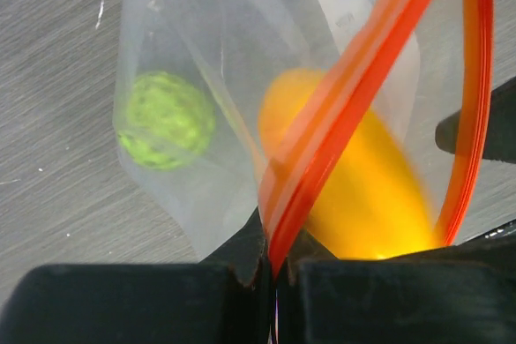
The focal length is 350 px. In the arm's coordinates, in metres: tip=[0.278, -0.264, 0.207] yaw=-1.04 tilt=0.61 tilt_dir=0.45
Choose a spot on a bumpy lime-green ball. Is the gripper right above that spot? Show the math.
Bumpy lime-green ball: at (169, 115)
Spot straight below the gripper: (263, 130)
Gap right in the image ≈ -0.083 m
Gap up in the image ≈ 0.014 m
Image right, in the arm's axes = (cos(yaw), sin(yaw)) = (cos(-1.04), sin(-1.04)) = (0.506, -0.862)
Image up, in the arm's axes = (-sin(yaw), cos(yaw)) = (0.862, 0.506)
Move = gap right · image right + gap up · image up = -0.083 · (0.506, -0.862) + 0.014 · (0.862, 0.506) = (-0.030, 0.079) m
Goal = tip + move = (0.278, -0.264) + (-0.030, 0.079) = (0.248, -0.185) m
Distance to move = √((-0.030)² + 0.079²) = 0.085 m
Lined up (within 0.02 m)? 0.085 ≥ 0.02, so no
